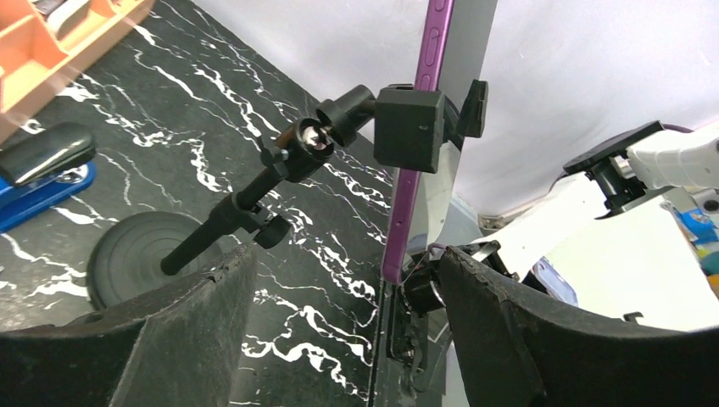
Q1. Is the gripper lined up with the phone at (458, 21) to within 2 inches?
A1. No.

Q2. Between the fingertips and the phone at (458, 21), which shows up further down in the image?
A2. The fingertips.

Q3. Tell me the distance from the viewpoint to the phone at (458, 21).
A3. About 4.8 inches.

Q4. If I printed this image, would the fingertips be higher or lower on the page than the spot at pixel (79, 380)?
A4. Higher.

